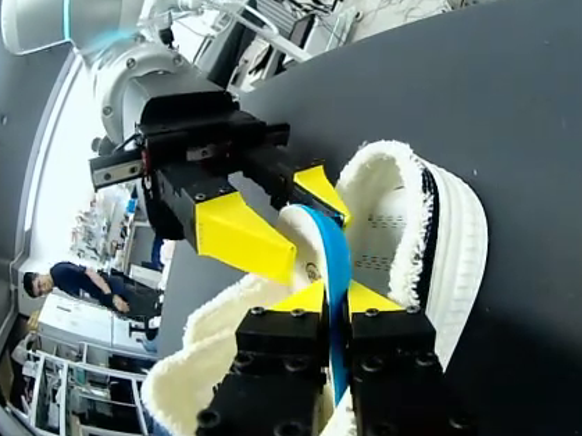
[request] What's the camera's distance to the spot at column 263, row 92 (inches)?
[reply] 16.6 in
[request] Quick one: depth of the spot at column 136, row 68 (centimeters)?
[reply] 18.9 cm
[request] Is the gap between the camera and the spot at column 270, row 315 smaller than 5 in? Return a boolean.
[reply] true
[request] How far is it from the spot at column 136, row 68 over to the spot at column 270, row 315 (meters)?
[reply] 0.211 m
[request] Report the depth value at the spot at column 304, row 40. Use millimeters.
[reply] 1471 mm
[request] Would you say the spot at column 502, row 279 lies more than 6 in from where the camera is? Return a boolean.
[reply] false
